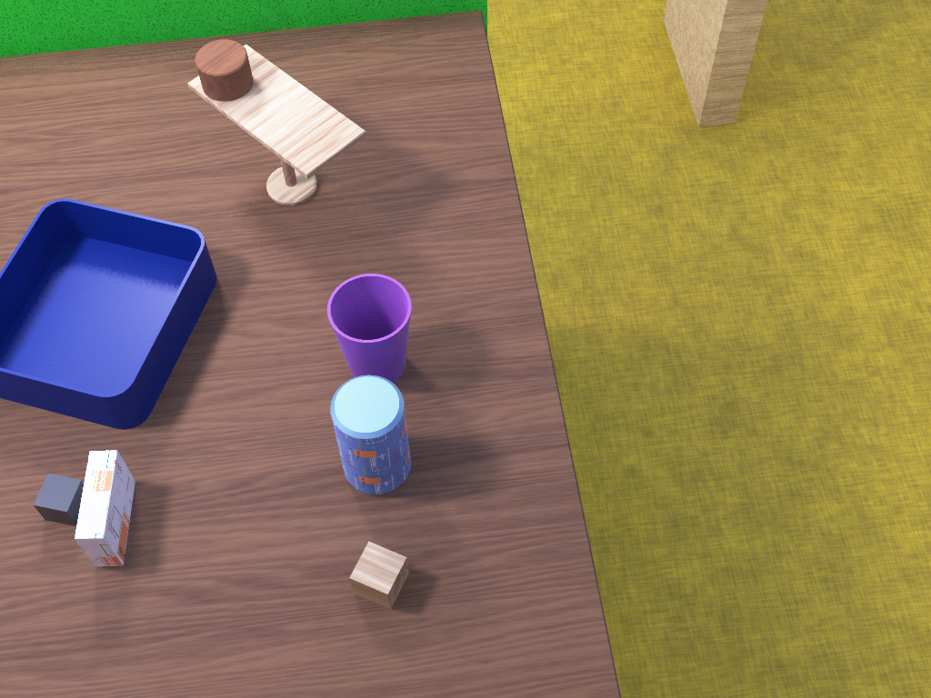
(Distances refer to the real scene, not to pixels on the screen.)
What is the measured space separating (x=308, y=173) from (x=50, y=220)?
30.4 cm

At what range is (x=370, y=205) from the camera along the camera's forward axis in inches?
50.74

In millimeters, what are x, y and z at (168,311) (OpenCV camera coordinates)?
(-298, -38, 1134)

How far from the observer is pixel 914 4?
2616 millimetres

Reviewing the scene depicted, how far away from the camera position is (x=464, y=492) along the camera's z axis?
109.3 cm

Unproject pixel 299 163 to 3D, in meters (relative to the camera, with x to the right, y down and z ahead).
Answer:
(-0.170, -0.190, 1.152)

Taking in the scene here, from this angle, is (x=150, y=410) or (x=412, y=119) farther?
(x=412, y=119)

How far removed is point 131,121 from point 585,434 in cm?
99.4

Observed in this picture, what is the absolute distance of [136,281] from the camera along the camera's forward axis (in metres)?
1.231

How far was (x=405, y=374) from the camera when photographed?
45.89 inches

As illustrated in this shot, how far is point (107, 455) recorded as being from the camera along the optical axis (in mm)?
1044

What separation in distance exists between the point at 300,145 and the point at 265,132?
4.3 centimetres

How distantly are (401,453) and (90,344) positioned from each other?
14.84 inches

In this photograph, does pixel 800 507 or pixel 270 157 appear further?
pixel 800 507

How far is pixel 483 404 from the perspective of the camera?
1.145 metres

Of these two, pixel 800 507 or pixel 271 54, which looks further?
pixel 800 507

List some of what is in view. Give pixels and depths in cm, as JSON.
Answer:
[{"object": "cup", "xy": [372, 319], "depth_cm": 115.5}]

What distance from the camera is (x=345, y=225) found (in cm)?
127.3
